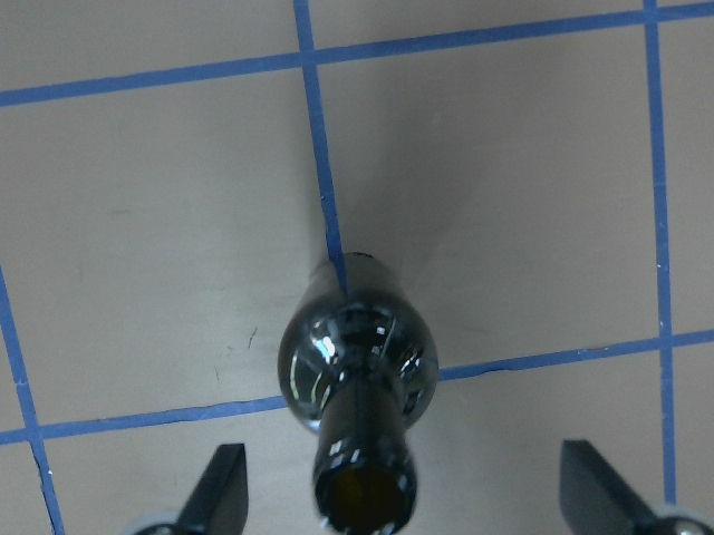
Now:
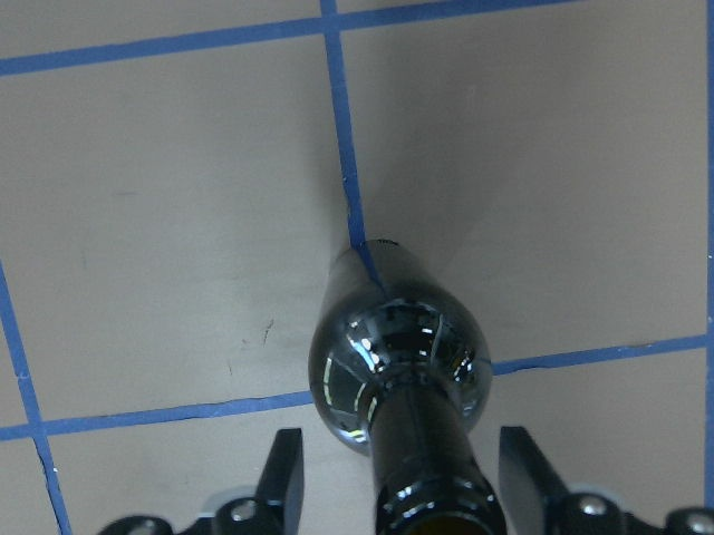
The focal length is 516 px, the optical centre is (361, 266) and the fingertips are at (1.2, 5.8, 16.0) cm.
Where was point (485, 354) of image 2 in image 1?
[433, 354]
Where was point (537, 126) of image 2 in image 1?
[497, 148]
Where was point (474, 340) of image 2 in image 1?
[423, 340]
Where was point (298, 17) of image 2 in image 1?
[279, 52]
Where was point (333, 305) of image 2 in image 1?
[300, 309]
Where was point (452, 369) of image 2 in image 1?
[400, 364]
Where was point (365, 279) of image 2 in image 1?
[332, 286]
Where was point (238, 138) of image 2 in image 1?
[225, 161]
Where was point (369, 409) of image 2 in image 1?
[324, 396]
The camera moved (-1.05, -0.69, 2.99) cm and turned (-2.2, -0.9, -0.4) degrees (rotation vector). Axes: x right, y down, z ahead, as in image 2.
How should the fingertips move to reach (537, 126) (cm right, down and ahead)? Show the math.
Match in image 1: (497, 148)
Lens distortion: small
Without the rotation = (497, 148) rotated by (2.2, 0.9, 0.4) degrees = (508, 127)
Disparity in x = 508 − 537 = -29 px
Pixels from centre = 508 − 361 = 147 px
Depth = (focal length × move right − pixels from centre × move ahead) / disparity = (516 × (-1.05) − 147 × 2.99) / (-29) = (-541.8 − 439.53) / (-29) = -981.33 / (-29) = 33.8 cm
Right of the camera = (x − centre x) × depth / focal length = (537 − 361) × 33.8 / 516 = 11.5 cm
Down from the camera = (y − centre y) × depth / focal length = (126 − 266) × 33.8 / 516 = -9.2 cm
Offset = (right, down, depth) − fingertips = (11.5, -9.2, 33.8) − (1.2, 5.8, 16.0) = (10.3, -15.0, 17.8) cm
Between the fingers? no
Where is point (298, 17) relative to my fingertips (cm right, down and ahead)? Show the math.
Match in image 1: (279, 52)
Lens distortion: small
Without the rotation = (279, 52) rotated by (2.2, 0.9, 0.4) degrees = (288, 28)
Disparity in y = 28 − 17 = 11 px
Pixels from centre = 28 − 266 = -238 px
Depth = (focal length × move down − pixels from centre × move ahead) / disparity = (516 × (-0.69) − (-238) × 2.99) / 11 = (-356.04 − (-711.62)) / 11 = 355.58 / 11 = 32.3 cm
Right of the camera = (x − centre x) × depth / focal length = (298 − 361) × 32.3 / 516 = -3.9 cm
Down from the camera = (y − centre y) × depth / focal length = (17 − 266) × 32.3 / 516 = -15.6 cm
Offset = (right, down, depth) − fingertips = (-3.9, -15.6, 32.3) − (1.2, 5.8, 16.0) = (-5.1, -21.4, 16.3) cm
Between the fingers? no
